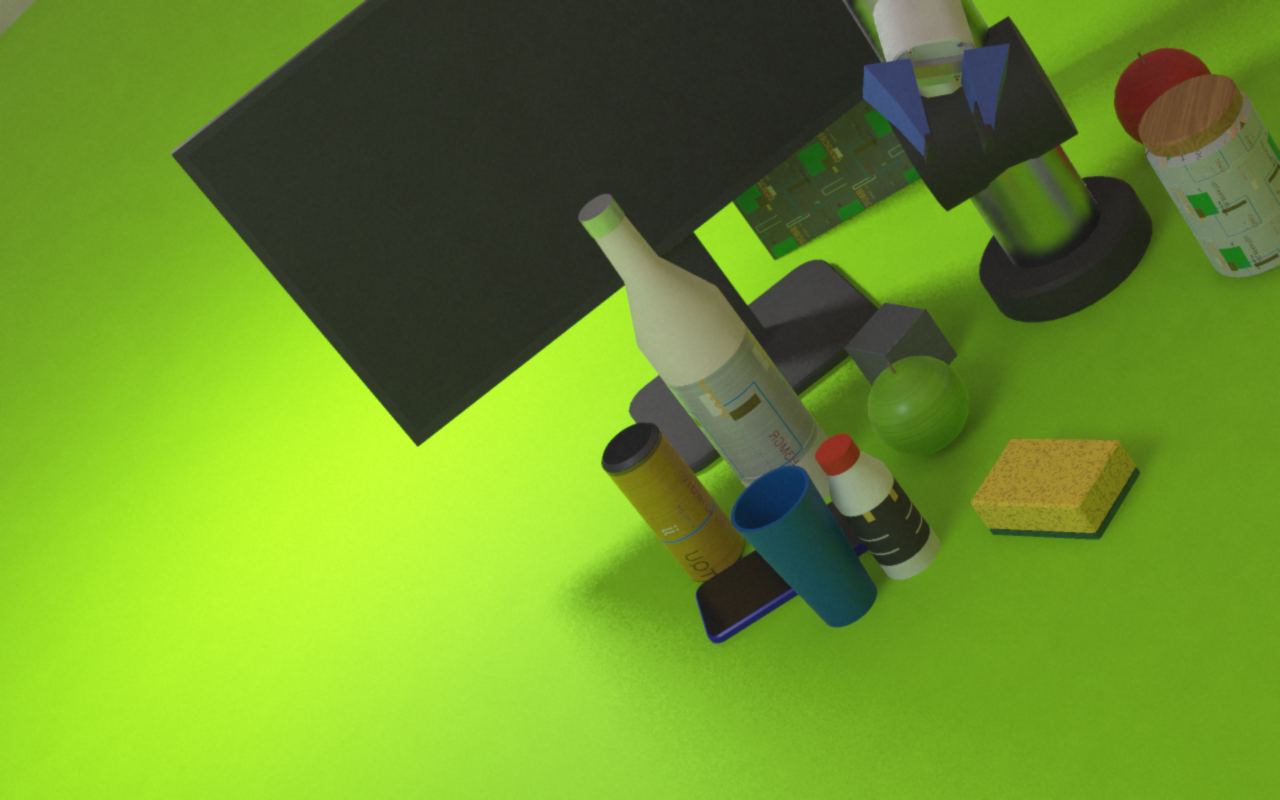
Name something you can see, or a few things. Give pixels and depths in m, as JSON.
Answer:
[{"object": "cube", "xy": [897, 339], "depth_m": 2.097}, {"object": "can", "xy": [672, 501], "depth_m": 2.049}]

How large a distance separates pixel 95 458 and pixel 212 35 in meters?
1.100

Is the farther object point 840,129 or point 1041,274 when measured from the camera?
point 840,129

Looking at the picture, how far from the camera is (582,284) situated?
7.278 feet

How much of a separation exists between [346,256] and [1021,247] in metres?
0.539

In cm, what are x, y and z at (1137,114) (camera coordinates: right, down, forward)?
(39.9, -22.9, 213.8)

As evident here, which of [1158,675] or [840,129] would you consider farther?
[840,129]

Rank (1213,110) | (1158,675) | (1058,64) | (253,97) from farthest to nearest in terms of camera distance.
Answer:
1. (1058,64)
2. (253,97)
3. (1213,110)
4. (1158,675)

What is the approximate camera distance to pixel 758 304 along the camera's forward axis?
7.739ft

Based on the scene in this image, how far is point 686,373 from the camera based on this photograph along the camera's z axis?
2021 mm

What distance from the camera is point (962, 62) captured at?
1795 millimetres

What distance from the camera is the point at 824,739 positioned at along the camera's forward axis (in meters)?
1.868

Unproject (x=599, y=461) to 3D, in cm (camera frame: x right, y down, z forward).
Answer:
(-3.6, 5.4, 233.6)

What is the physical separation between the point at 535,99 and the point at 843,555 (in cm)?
47.7

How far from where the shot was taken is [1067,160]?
207.1 centimetres

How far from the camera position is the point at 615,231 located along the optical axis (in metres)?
1.979

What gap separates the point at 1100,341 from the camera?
2.033 meters

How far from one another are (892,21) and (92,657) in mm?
1200
